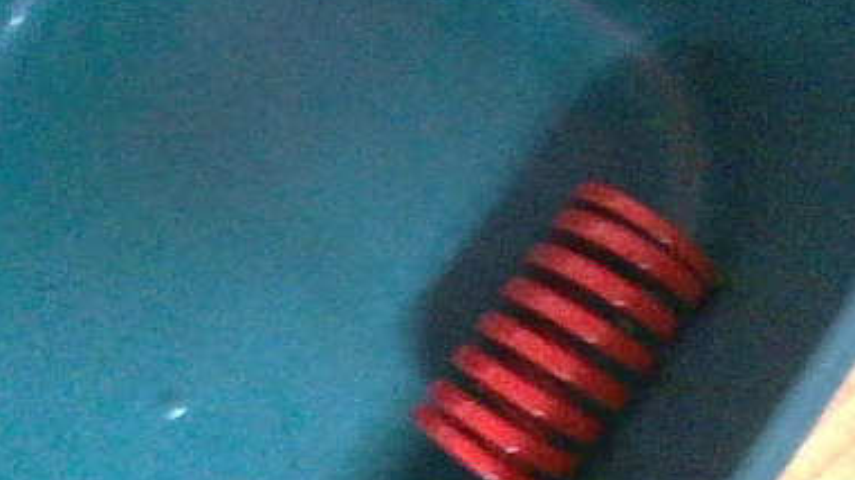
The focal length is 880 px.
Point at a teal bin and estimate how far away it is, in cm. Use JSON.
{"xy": [14, 277], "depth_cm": 17.1}
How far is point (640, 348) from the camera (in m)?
0.15
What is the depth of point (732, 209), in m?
0.16
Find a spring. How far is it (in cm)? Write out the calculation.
Location: (564, 342)
Endpoints: (470, 473), (664, 214)
Apparent size = √((664 − 470)² + (473 − 214)²) = 324 px
Real size ≈ 5.3 cm
Distance from the camera = focal length × real size ÷ apparent size = 880 × 5.3 ÷ 324 = 14.4 cm
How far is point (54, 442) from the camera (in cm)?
17.3
